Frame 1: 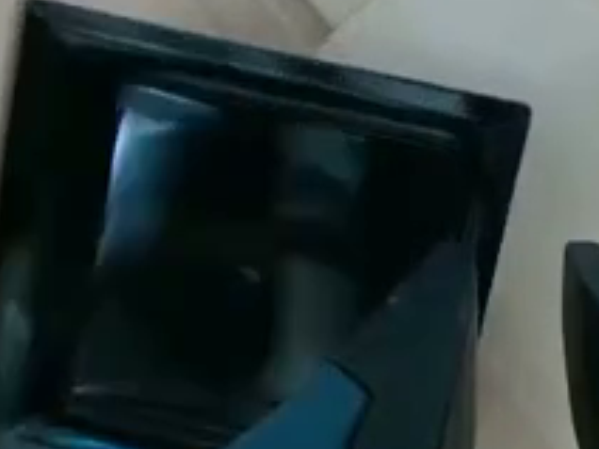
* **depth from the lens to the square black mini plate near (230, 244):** 13cm
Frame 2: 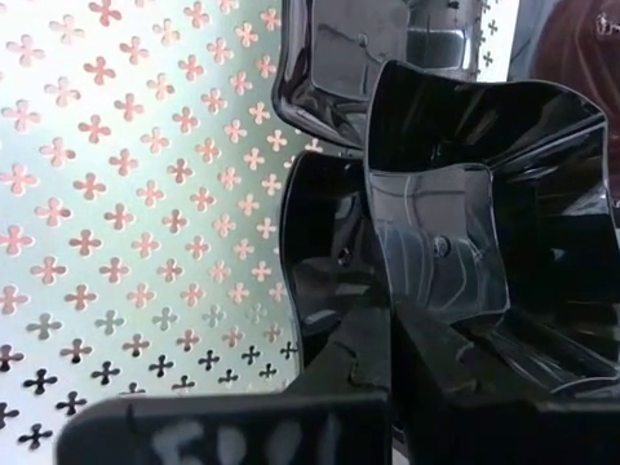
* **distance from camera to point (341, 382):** 6cm
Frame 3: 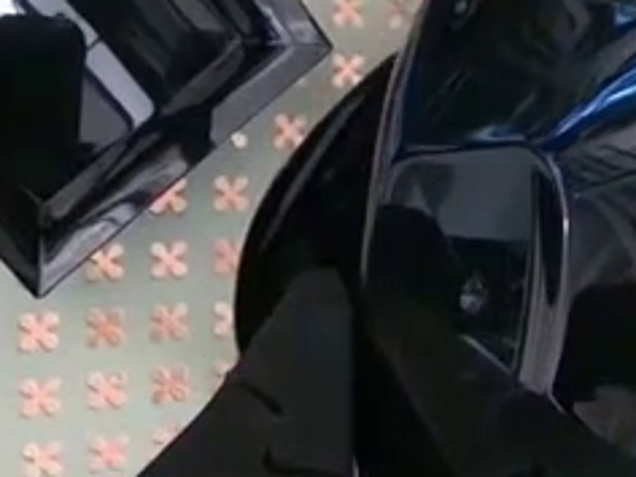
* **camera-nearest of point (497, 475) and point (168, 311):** Point (497, 475)
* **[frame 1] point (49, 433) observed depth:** 14cm
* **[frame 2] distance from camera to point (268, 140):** 15cm
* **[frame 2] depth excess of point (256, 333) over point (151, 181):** 3cm
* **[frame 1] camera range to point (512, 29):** 12cm
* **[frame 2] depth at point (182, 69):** 13cm
